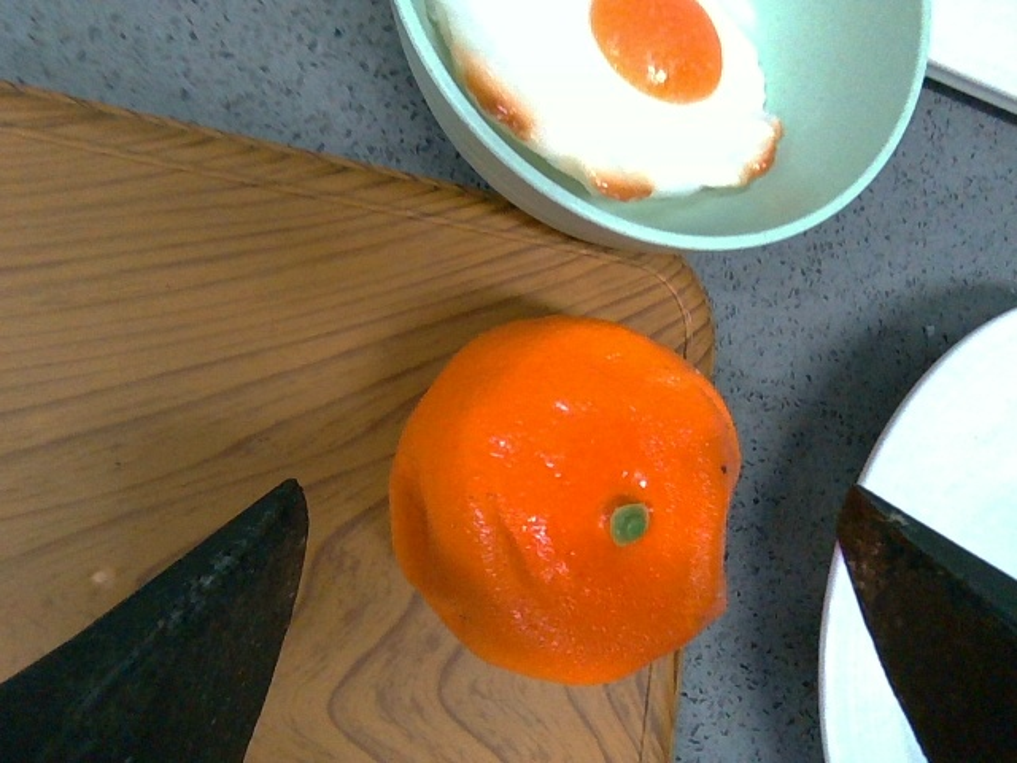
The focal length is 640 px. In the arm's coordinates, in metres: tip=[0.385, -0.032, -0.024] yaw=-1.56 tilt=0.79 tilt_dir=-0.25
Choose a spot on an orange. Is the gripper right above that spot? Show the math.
Orange: pixel (566, 464)
Going straight down, the gripper lands at: (561, 507)
Gap right in the image ≈ 0.000 m
Gap up in the image ≈ 0.007 m
Image right, in the arm's axes = (cos(yaw), sin(yaw)) = (cos(-1.56), sin(-1.56)) = (0.011, -1.000)
Image up, in the arm's axes = (-sin(yaw), cos(yaw)) = (1.000, 0.011)
Move = gap right * image right + gap up * image up = 0.000 * (0.011, -1.000) + 0.007 * (1.000, 0.011) = (0.007, 0.000) m
Target = tip + move = (0.385, -0.032) + (0.007, 0.000) = (0.392, -0.032) m
Length of the move = sqrt(0.007^2 + 0.000^2) = 0.007 m
Lined up (within 0.02 m)? 0.007 < 0.02, so yes
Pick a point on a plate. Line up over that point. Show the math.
Plate: pixel (941, 464)
Going straight down, the gripper lands at: (561, 507)
Gap right in the image ≈ 0.135 m
Gap up in the image ≈ 0.019 m
Image right, in the arm's axes = (cos(yaw), sin(yaw)) = (cos(-1.56), sin(-1.56)) = (0.011, -1.000)
Image up, in the arm's axes = (-sin(yaw), cos(yaw)) = (1.000, 0.011)
Move = gap right * image right + gap up * image up = 0.135 * (0.011, -1.000) + 0.019 * (1.000, 0.011) = (0.020, -0.135) m
Target = tip + move = (0.385, -0.032) + (0.020, -0.135) = (0.405, -0.167) m
Length of the move = sqrt(0.020^2 + (-0.135)^2) = 0.136 m
Lined up before the move (within 0.02 m)? 0.136 >= 0.02, so no
